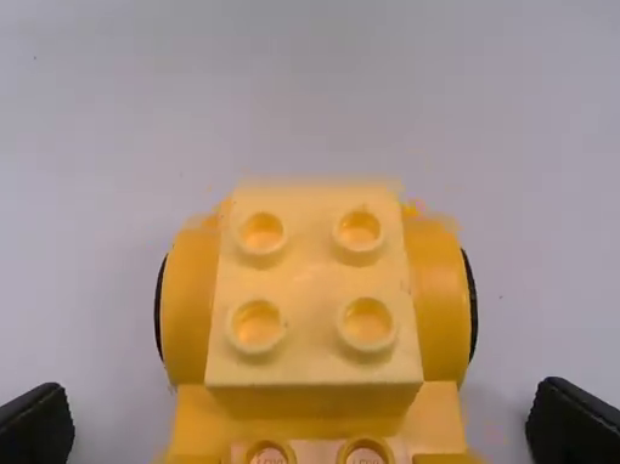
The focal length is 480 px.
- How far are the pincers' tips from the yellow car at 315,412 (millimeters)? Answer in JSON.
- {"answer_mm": 19}
